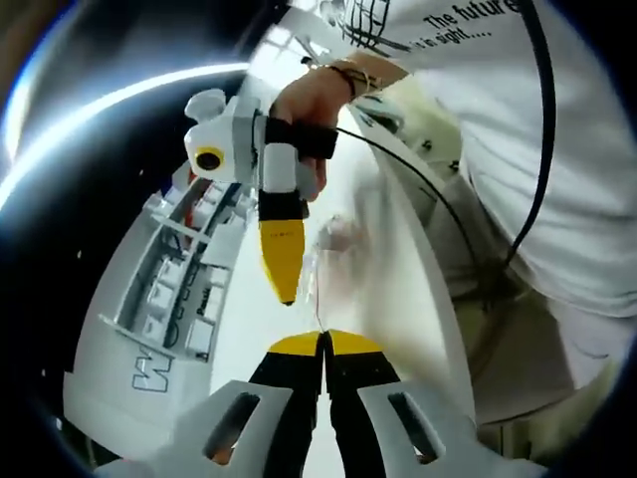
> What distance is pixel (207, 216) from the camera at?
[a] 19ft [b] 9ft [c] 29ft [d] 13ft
b
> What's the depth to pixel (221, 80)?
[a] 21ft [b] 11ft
b
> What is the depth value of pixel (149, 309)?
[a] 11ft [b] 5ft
b
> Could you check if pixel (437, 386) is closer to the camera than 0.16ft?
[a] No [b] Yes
a
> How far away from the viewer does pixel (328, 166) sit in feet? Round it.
1ft
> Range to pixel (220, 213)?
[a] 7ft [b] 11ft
b
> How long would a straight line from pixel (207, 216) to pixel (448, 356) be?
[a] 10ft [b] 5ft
a
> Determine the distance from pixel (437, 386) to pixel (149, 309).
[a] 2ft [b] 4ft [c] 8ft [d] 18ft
c
